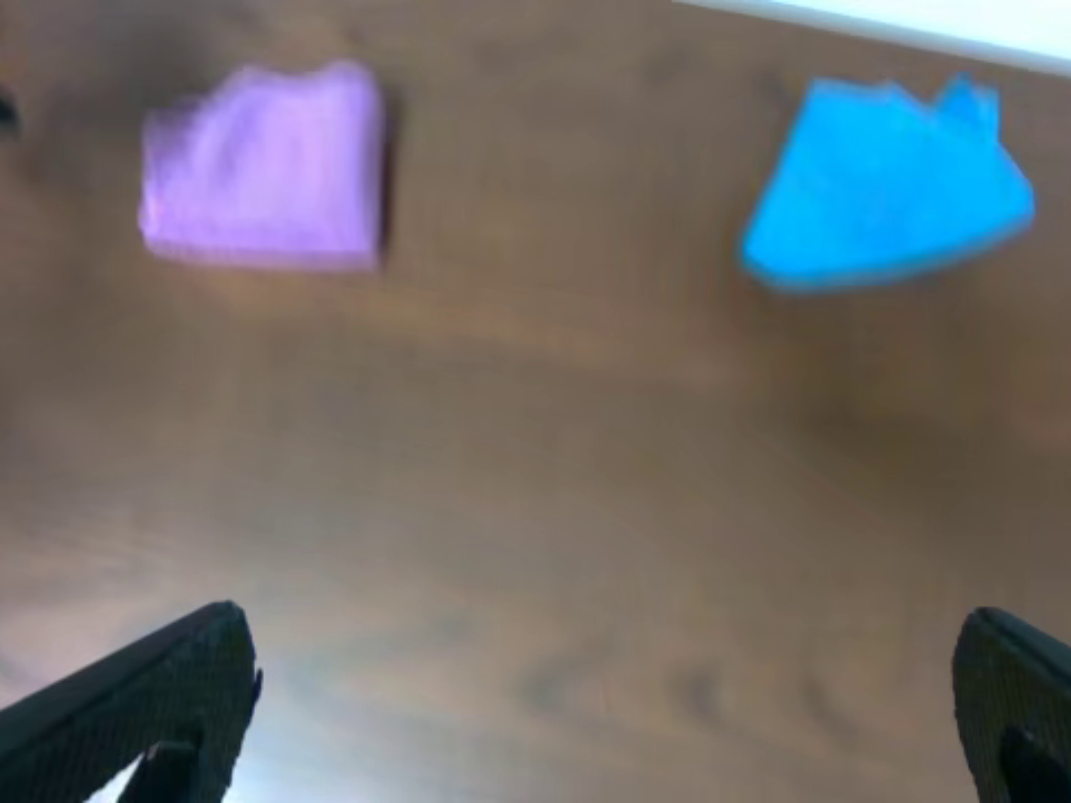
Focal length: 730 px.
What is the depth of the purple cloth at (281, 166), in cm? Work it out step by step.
Actual size ≈ 15.9 cm
Endpoints: (146, 166), (382, 166)
Size in the image = 382 − 146 = 236 px
Distance = focal length × actual size ÷ size in the image = 730 × 15.9 ÷ 236 = 49.2 cm
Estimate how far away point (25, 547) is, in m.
0.422
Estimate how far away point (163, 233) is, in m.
0.483
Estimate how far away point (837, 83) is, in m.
0.592
